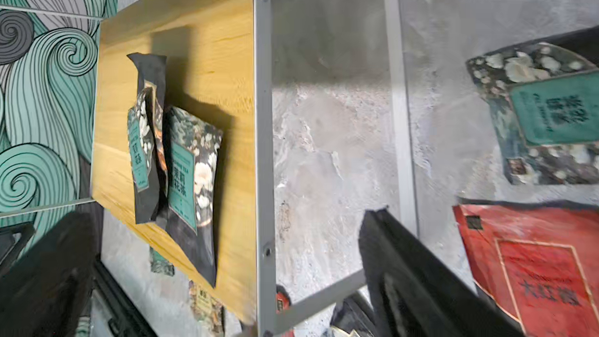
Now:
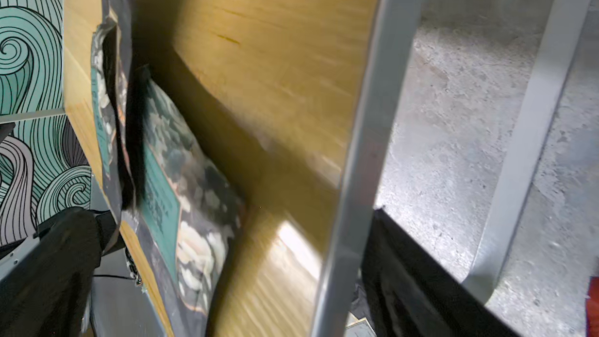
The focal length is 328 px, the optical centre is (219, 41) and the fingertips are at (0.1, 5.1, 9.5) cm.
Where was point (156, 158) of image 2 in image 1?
[179, 143]
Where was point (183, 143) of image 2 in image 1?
[193, 123]
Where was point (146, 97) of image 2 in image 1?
[171, 117]
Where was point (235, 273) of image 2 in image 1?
[223, 180]
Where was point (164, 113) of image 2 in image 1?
[182, 119]
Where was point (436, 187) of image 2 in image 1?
[369, 189]
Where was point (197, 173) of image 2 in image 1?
[201, 131]
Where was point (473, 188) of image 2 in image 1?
[388, 179]
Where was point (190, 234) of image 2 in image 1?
[200, 168]
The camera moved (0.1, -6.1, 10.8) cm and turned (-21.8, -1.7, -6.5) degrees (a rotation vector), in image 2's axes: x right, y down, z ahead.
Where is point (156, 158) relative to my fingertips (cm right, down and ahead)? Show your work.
In image 1: (179, 143)
Lens distortion: small
Corrected for the turn = (179, 143) rotated by (21.8, 1.7, 6.5) degrees = (186, 11)
Parallax in y = 11 - 158 = -147 px
Pixels from centre = 11 - 41 = -30 px
Depth = (focal length × move down - pixels from centre × move ahead) / parallax = (328 × (-6.1) - (-30) × 10.8) / (-147) = (-2000.8 - (-324)) / (-147) = -1676.8 / (-147) = 11.4 cm
Right of the camera ≈ -2.2 cm
Down from the camera ≈ 3.8 cm
From the fingertips = (right, down, depth) - fingertips = (-2.2, 3.8, 11.4) - (0.1, 5.1, 9.5) = (-2.3, -1.3, 1.9) cm
Between the fingers? no
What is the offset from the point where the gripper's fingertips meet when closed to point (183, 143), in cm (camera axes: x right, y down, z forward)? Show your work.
In image 1: (193, 123)
Lens distortion: small
Corrected for the turn = (193, 123) rotated by (21.8, 1.7, 6.5) degrees = (201, -6)
Parallax in y = -6 - 143 = -149 px
Pixels from centre = -6 - 41 = -47 px
Depth = (focal length × move down - pixels from centre × move ahead) / parallax = (328 × (-6.1) - (-47) × 10.8) / (-149) = (-2000.8 - (-507.6)) / (-149) = -1493.2 / (-149) = 10.0 cm
Right of the camera ≈ -1.1 cm
Down from the camera ≈ 2.9 cm
From the fingertips = (right, down, depth) - fingertips = (-1.1, 2.9, 10.0) - (0.1, 5.1, 9.5) = (-1.2, -2.2, 0.5) cm
Between the fingers? maybe
